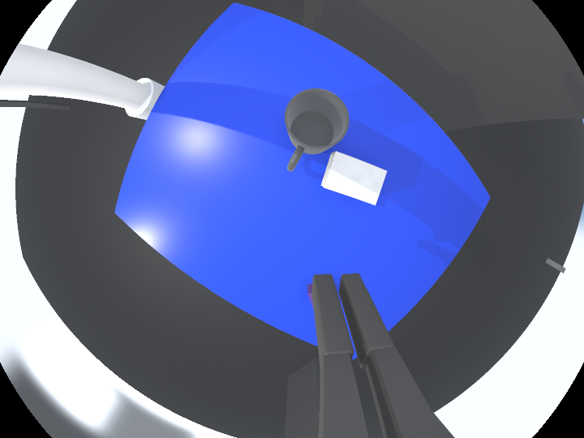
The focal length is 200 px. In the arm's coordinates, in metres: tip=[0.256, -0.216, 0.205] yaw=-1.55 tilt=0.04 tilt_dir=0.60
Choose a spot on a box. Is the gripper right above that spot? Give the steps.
Box: pixel (354, 178)
Spot straight below the gripper: (307, 194)
Offset right in the image ≈ 0.067 m
Offset up in the image ≈ 0.035 m
Image right, in the arm's axes = (cos(yaw), sin(yaw)) = (cos(-1.55), sin(-1.55)) = (0.021, -1.000)
Image up, in the arm's axes = (-sin(yaw), cos(yaw)) = (1.000, 0.021)
Move = offset right · image right + offset up · image up = 0.067 · (0.021, -1.000) + 0.035 · (1.000, 0.021) = (0.036, -0.066) m
Goal = tip + move = (0.256, -0.216) + (0.036, -0.066) = (0.292, -0.282) m
Length of the move = √(0.036² + (-0.066)²) = 0.075 m
Lined up (within 0.02 m)? 0.075 ≥ 0.02, so no
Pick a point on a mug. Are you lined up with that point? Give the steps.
Mug: pixel (315, 122)
Spot straight below the gripper: (307, 194)
Offset right in the image ≈ 0.010 m
Offset up in the image ≈ 0.124 m
Image right, in the arm's axes = (cos(yaw), sin(yaw)) = (cos(-1.55), sin(-1.55)) = (0.021, -1.000)
Image up, in the arm's axes = (-sin(yaw), cos(yaw)) = (1.000, 0.021)
Move = offset right · image right + offset up · image up = 0.010 · (0.021, -1.000) + 0.124 · (1.000, 0.021) = (0.124, -0.007) m
Goal = tip + move = (0.256, -0.216) + (0.124, -0.007) = (0.380, -0.223) m
Length of the move = √(0.124² + (-0.007)²) = 0.124 m
Lined up (within 0.02 m)? 0.124 ≥ 0.02, so no
